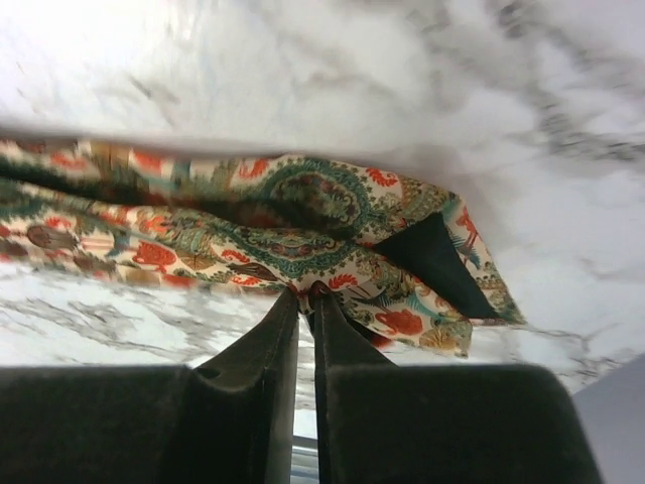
**Question:** distance camera the spot at (227,70)
I need it in millimetres.
**Answer:** 115

**Question:** Figure out whether the spot at (360,200) or the spot at (48,429) is nearer the camera.
**Answer:** spot at (48,429)

**Question:** Ranking the spot at (491,352) and the spot at (270,131) by distance from the camera, which comes out farther?
**Answer:** spot at (491,352)

**Question:** Camera-to-spot at (140,95) range, in millimetres?
**Answer:** 121

**Question:** Let me know the depth of the spot at (523,196). I need it in millimetres.
**Answer:** 140

**Question:** Report the point-to-point distance between the spot at (227,70) and the spot at (491,352). I need it in millimetres.
**Answer:** 188

